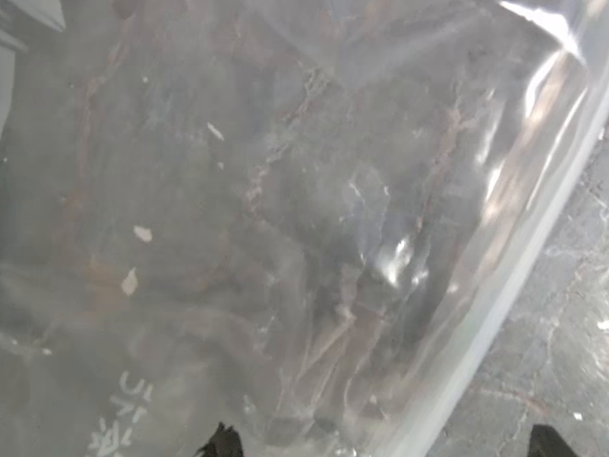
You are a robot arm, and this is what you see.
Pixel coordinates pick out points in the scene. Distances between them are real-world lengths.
Operator: distance from the point at x=73, y=189 to the point at x=116, y=40? Tell me briefly.
Robot: Just about 1.5 inches.
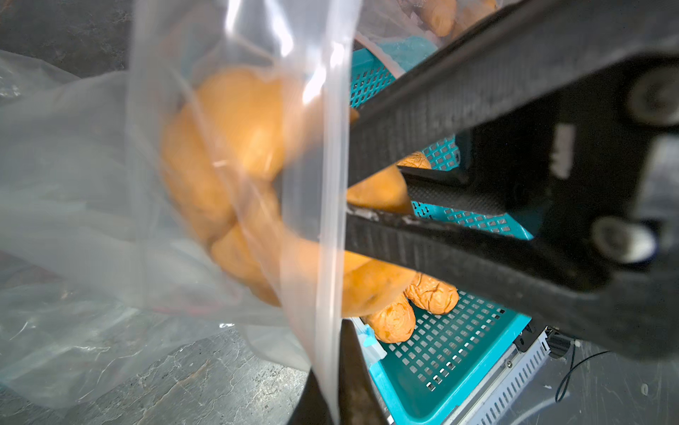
Operator: distance from the point at x=251, y=392 to the point at x=97, y=33? Tell me briefly.
Robot: Just about 17.4 inches.
